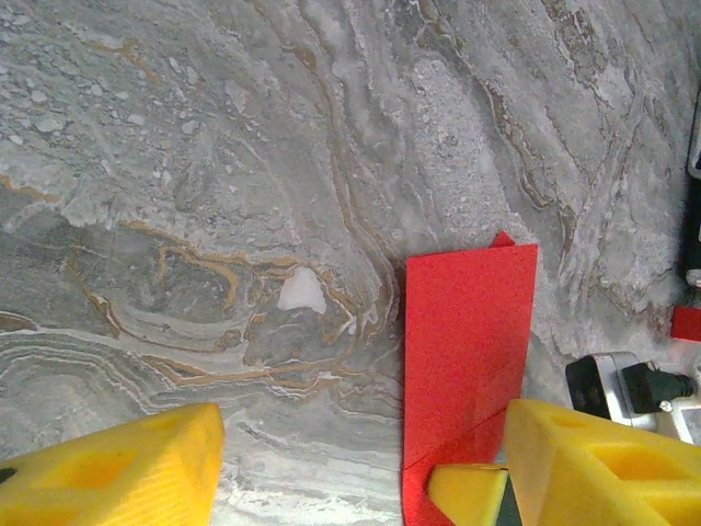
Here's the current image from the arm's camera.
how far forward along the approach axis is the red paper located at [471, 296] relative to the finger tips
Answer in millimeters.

125 mm

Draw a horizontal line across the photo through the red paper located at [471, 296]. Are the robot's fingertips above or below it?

below

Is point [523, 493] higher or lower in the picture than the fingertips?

lower

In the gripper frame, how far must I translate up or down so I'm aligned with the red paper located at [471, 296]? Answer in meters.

0.039 m down

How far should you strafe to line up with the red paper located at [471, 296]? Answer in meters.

0.057 m right

